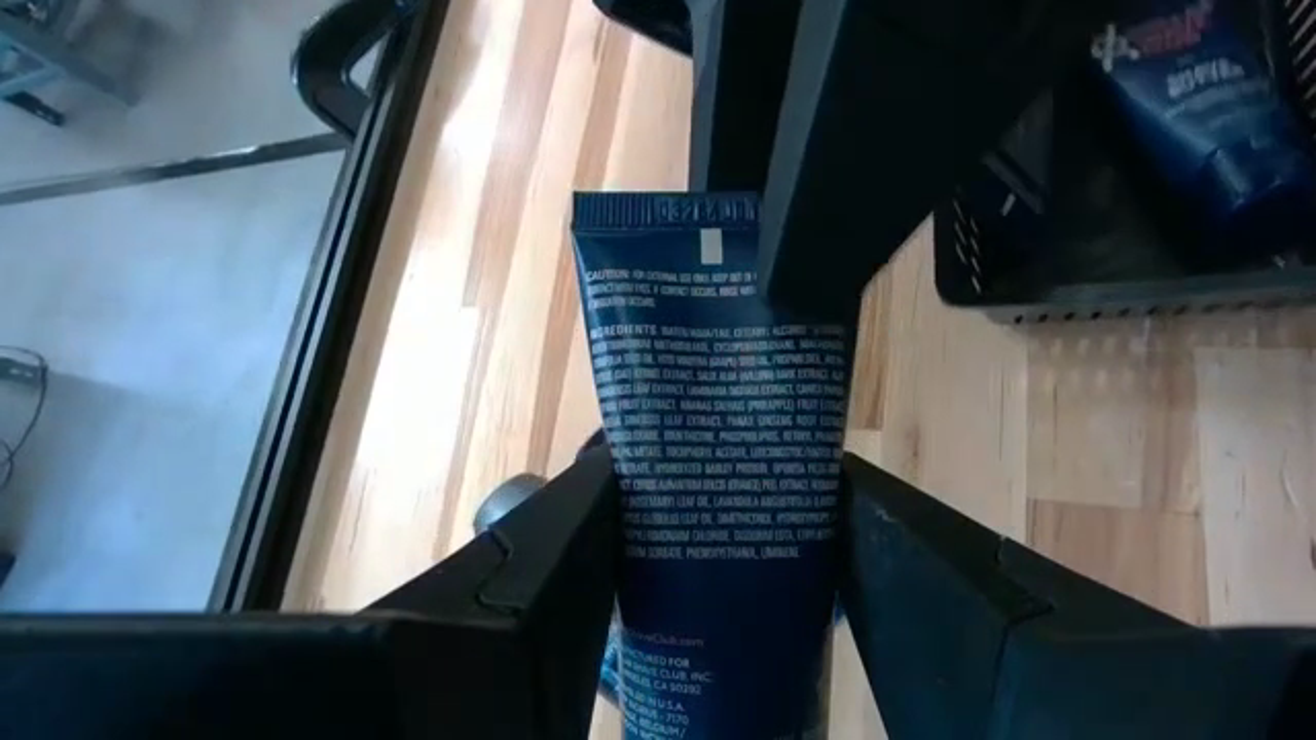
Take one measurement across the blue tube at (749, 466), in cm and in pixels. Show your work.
Real size ≈ 3.0 cm
Edges: (615, 466), (837, 466)
Apparent size = 837 - 615 = 222 px
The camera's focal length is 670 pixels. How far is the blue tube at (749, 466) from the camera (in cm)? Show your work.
Depth = focal length × real size / apparent size = 670 × 3.0 / 222 = 9.1 cm
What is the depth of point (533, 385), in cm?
29.8
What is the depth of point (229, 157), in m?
2.23
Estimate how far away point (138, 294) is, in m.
2.23
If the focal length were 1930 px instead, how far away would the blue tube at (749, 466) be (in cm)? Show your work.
Depth = focal length × real size / apparent size = 1930 × 3.0 / 222 = 26.1 cm
